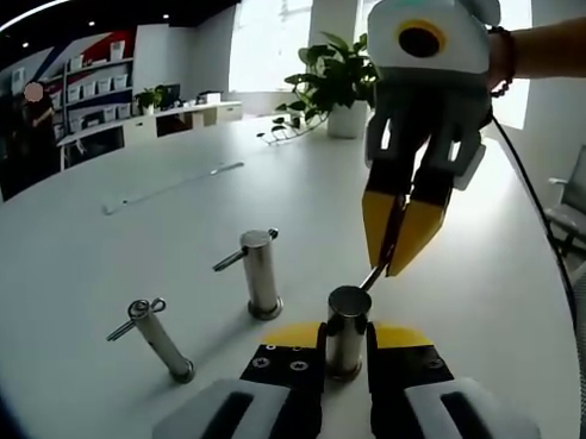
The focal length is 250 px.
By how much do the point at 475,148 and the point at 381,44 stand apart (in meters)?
0.081

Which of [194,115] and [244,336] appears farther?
[194,115]

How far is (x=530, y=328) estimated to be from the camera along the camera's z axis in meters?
0.127

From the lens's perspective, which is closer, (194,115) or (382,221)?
(382,221)

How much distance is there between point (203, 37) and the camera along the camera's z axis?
13.688 feet

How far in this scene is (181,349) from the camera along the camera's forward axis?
5.84 inches

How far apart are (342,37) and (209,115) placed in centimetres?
202.8

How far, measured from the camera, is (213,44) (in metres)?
4.009

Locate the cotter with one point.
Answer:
[372,275]

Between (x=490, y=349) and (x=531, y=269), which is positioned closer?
(x=490, y=349)

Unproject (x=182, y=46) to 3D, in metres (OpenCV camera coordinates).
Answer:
(-2.698, -3.746, 4.298)

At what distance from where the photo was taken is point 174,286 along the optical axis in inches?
8.04

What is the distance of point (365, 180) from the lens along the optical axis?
0.434 meters

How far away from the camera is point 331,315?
0.360 ft

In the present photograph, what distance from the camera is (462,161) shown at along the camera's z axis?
115 mm

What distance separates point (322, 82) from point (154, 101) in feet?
9.968

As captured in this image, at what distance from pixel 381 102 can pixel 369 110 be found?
0.664 metres

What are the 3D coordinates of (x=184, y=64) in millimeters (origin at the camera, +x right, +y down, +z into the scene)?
(-2630, -3359, 4513)
